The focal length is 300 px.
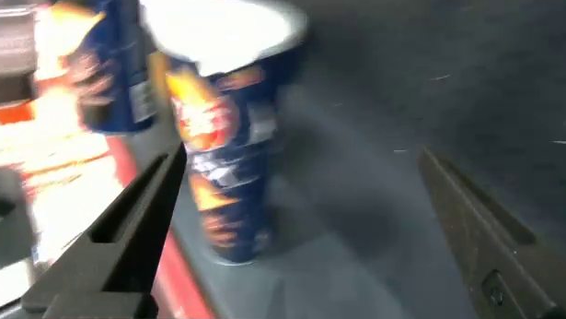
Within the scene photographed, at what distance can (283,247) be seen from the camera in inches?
11.49

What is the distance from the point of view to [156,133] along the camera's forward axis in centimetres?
38.0

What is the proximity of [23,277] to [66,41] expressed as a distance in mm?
289

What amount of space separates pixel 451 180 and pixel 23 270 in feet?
1.545

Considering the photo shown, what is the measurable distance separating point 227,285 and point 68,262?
8.45 inches

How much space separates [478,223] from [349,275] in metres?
0.213

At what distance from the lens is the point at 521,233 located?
0.078 meters

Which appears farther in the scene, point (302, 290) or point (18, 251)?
point (18, 251)

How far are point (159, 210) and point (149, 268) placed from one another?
17 mm

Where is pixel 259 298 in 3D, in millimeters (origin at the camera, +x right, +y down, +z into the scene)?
(-20, 118, 257)

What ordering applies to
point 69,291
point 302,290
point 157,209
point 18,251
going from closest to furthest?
point 69,291, point 157,209, point 302,290, point 18,251

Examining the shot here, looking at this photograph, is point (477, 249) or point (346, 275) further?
point (346, 275)

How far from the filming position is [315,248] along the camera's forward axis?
293 millimetres

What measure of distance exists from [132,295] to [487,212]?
3.61 inches

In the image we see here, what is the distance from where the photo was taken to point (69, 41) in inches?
10.09

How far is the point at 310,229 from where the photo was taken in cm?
30.8

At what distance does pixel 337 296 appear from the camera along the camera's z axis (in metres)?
0.262

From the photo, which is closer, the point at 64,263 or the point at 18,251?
the point at 64,263

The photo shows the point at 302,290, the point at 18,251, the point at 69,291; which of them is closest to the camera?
the point at 69,291

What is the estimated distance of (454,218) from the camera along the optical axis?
0.095m

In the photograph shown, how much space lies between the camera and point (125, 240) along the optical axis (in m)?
0.075

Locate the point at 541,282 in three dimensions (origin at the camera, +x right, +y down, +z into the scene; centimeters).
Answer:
(5.5, 2.6, 6.4)

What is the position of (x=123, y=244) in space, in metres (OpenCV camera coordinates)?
(-0.039, 0.021, 0.074)
